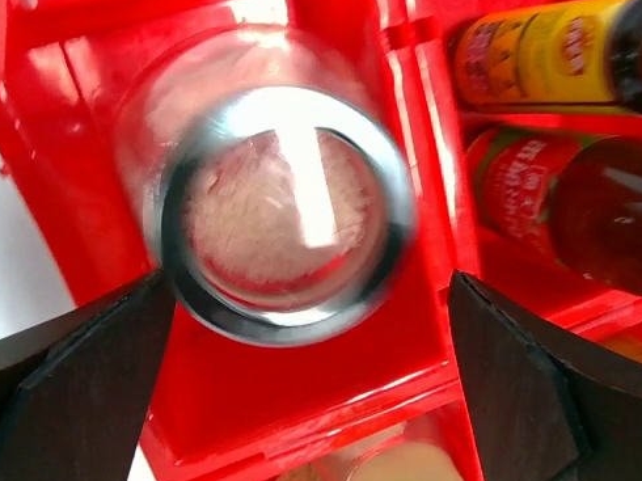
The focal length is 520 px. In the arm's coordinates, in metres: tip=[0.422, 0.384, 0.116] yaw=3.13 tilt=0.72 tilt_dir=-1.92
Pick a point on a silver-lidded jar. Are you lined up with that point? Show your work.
Silver-lidded jar: at (266, 180)
Spot straight below the gripper: (310, 281)
Error right in the image ≈ -0.014 m
Error up in the image ≈ 0.032 m
Image right, in the arm's axes = (cos(yaw), sin(yaw)) = (cos(3.13), sin(3.13)) = (-1.000, 0.012)
Image up, in the arm's axes = (-sin(yaw), cos(yaw)) = (-0.012, -1.000)
Move = error right × image right + error up × image up = -0.014 × (-1.000, 0.012) + 0.032 × (-0.012, -1.000) = (0.014, -0.032) m
New position = tip + move = (0.422, 0.384) + (0.014, -0.032) = (0.436, 0.352) m
Length of the move = √(0.014² + (-0.032)²) = 0.035 m
Lined up (within 0.02 m)? 0.035 ≥ 0.02, so no
